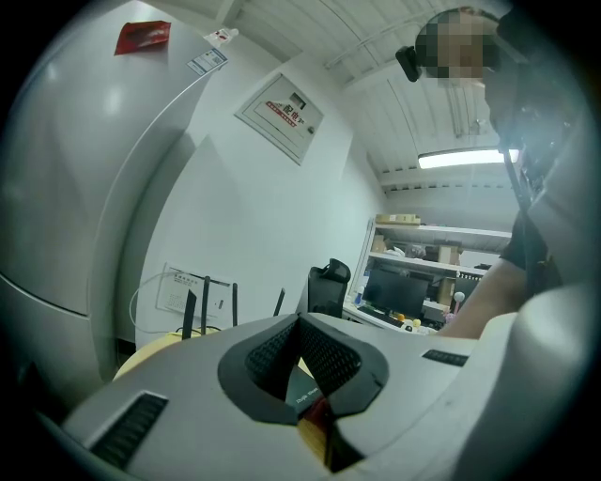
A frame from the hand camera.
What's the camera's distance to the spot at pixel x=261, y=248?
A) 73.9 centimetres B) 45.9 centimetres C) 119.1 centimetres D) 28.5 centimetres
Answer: A) 73.9 centimetres
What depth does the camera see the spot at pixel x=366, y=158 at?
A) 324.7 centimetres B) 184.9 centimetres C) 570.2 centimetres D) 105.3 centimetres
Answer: B) 184.9 centimetres
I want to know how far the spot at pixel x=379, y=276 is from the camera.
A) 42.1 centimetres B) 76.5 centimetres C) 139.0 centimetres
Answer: C) 139.0 centimetres
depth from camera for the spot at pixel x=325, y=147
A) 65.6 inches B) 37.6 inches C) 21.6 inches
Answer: B) 37.6 inches
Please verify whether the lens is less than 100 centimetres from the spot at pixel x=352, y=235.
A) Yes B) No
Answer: B) No
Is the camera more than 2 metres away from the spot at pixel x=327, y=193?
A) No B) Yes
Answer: A) No
